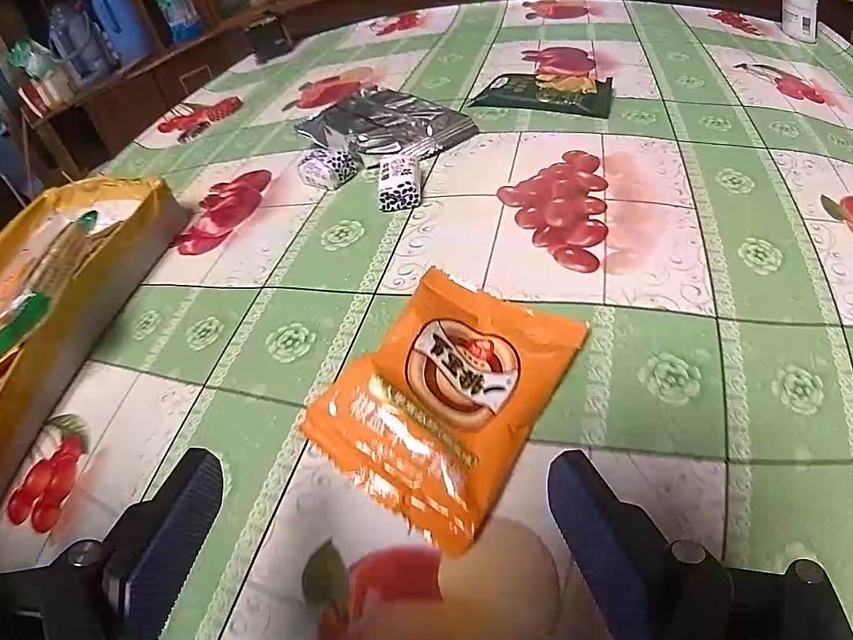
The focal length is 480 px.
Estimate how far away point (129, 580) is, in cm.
6.4
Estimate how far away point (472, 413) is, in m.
0.147
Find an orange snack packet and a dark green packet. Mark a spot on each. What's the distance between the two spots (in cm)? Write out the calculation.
Orange snack packet: at (428, 419), depth ≈ 14.1 cm
Dark green packet: at (514, 88), depth ≈ 28.5 cm
Gap in the image plane ≈ 20.1 cm
Depth gap = 28.5 − 14.1 = 14.4 cm
Distance = √(gap in the image plane² + depth gap²) = √(20.1² + 14.4²) = 24.7 cm
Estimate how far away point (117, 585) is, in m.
0.062
